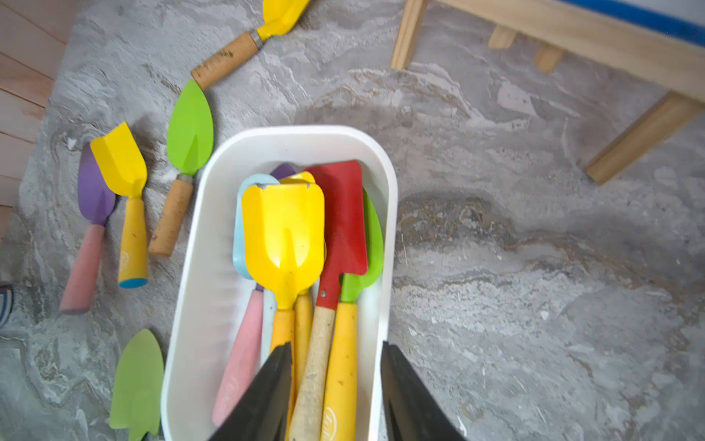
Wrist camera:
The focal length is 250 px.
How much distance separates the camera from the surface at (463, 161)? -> 214 millimeters
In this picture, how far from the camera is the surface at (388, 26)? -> 255 millimeters
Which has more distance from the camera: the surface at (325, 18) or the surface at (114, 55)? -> the surface at (114, 55)
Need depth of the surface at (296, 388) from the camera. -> 192 millimeters
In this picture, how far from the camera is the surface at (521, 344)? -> 183 millimeters
